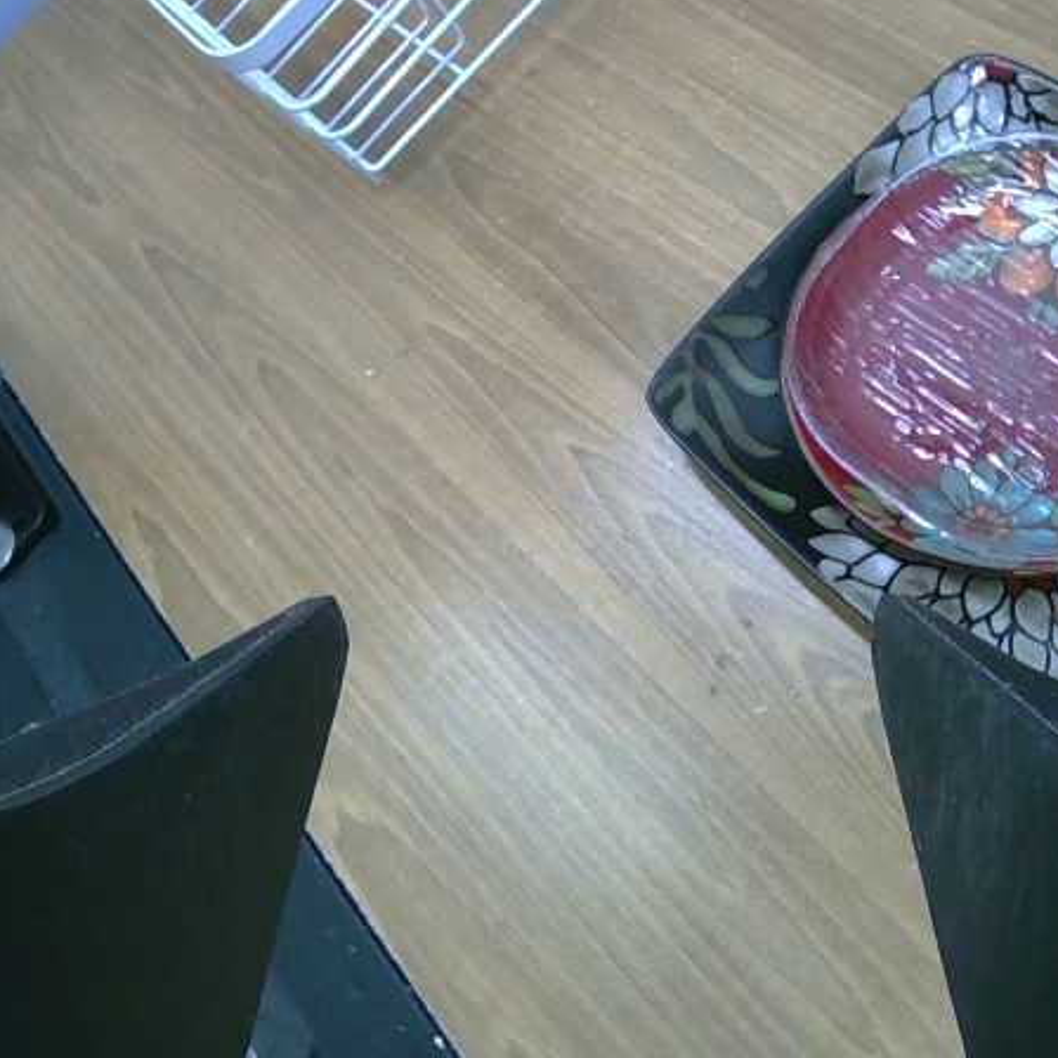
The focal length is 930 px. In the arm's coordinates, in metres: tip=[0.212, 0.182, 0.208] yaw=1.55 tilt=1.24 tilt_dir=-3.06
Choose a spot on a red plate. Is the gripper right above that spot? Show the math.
Red plate: at (1037, 343)
Spot straight below the gripper: (783, 735)
Gap right in the image ≈ 0.098 m
Gap up in the image ≈ 0.122 m
Image right, in the arm's axes = (cos(yaw), sin(yaw)) = (cos(1.55), sin(1.55)) = (0.021, 1.000)
Image up, in the arm's axes = (-sin(yaw), cos(yaw)) = (-1.000, 0.021)
Move = gap right × image right + gap up × image up = 0.098 × (0.021, 1.000) + 0.122 × (-1.000, 0.021) = (-0.120, 0.101) m
New position = tip + move = (0.212, 0.182) + (-0.120, 0.101) = (0.092, 0.283) m
Length of the move = √((-0.120)² + 0.101²) = 0.157 m
Lined up (within 0.02 m)? 0.157 ≥ 0.02, so no
